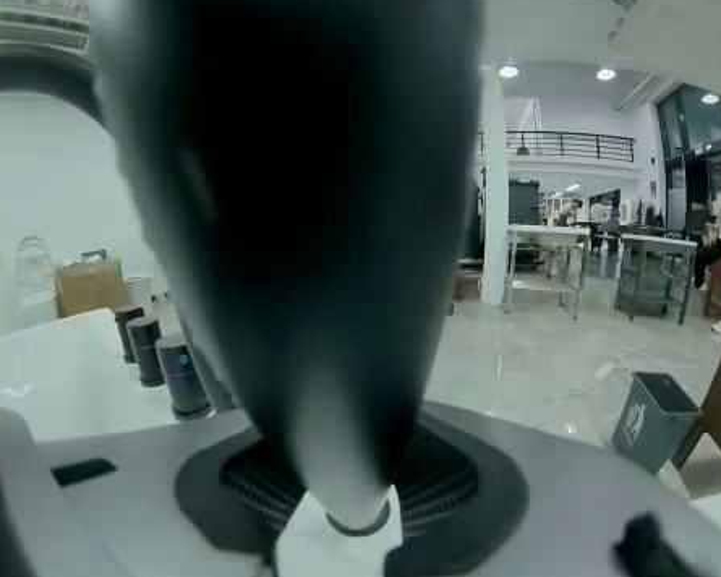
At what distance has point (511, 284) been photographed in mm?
2162

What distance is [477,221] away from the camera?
8.811ft

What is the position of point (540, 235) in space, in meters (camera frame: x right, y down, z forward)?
(1.701, -0.479, 1.995)

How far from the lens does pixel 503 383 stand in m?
1.213

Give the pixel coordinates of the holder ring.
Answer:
[352, 517]

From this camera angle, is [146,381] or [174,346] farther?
[146,381]

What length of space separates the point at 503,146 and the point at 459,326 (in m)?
1.809

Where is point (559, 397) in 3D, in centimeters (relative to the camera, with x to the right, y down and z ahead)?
(104.0, 58.0, 103.0)

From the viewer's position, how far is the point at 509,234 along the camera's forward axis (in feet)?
7.252

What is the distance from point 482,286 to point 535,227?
786 millimetres

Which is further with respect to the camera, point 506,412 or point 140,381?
point 506,412

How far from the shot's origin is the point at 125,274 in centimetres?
229.8

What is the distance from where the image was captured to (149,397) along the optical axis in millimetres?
240

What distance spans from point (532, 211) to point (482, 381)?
2173mm

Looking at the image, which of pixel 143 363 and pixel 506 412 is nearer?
pixel 143 363

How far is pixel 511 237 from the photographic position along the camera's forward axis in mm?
2181

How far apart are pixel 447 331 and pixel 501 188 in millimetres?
1509

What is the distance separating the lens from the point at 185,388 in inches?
8.15
